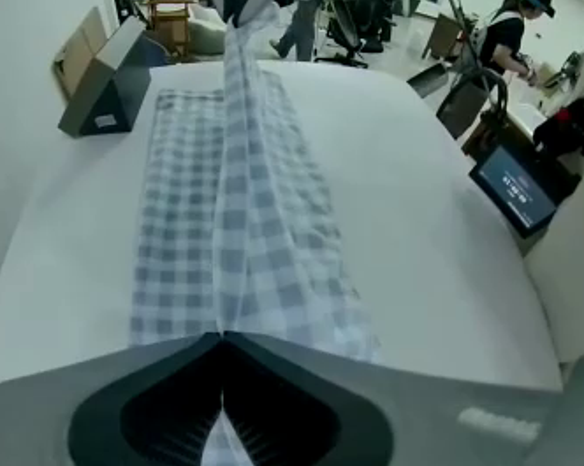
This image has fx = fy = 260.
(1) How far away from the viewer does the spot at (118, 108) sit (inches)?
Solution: 9.8 inches
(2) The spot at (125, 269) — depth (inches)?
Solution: 7.9 inches
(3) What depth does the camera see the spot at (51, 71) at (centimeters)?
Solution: 41.0 centimeters
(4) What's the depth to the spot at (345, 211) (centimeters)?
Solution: 27.8 centimeters
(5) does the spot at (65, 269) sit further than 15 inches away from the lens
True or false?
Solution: false
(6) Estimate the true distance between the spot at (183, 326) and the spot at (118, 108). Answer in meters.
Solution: 0.261 meters
